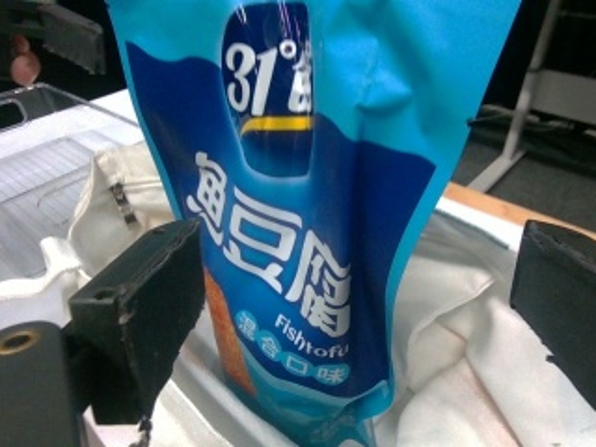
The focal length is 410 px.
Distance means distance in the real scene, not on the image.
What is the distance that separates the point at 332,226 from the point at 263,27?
0.234ft

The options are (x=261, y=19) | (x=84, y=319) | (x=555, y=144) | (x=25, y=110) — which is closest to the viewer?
(x=84, y=319)

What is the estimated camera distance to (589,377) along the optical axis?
0.071 metres

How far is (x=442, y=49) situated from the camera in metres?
0.086

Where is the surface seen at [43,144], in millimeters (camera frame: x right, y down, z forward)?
(-348, -109, 570)

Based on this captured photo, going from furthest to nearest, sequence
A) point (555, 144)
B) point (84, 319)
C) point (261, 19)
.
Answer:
point (555, 144) > point (261, 19) > point (84, 319)

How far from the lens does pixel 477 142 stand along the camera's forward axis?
182.1cm

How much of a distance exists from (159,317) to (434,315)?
7.95 inches

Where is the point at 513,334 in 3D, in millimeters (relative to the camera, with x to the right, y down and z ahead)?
(120, 62, 219)

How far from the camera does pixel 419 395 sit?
0.231 metres

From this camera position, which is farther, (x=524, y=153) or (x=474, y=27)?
(x=524, y=153)

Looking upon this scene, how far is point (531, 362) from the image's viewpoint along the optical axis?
20.9cm

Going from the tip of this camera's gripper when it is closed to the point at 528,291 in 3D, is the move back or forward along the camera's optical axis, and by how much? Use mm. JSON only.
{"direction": "back", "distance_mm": 23}

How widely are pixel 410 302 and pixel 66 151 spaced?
501 mm

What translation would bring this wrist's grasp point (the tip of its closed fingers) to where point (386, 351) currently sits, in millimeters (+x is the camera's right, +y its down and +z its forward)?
(19, 42, 40)

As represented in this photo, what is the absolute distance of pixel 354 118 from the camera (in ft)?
0.353

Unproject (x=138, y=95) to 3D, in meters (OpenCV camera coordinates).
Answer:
(-0.076, -0.061, 0.196)

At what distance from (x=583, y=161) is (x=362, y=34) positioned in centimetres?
197.5

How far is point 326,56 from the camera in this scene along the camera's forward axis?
109 millimetres

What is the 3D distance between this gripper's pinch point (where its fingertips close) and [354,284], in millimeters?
30

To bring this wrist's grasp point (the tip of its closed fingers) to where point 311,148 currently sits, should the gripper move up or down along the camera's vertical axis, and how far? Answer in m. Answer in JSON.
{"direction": "up", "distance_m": 0.032}

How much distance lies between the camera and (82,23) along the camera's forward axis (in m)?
0.220

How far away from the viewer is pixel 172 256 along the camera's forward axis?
0.077m

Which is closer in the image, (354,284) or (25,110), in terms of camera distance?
(354,284)

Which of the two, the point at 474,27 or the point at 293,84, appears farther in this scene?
the point at 293,84

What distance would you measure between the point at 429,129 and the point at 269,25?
0.236 feet

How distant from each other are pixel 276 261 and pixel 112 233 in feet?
0.594
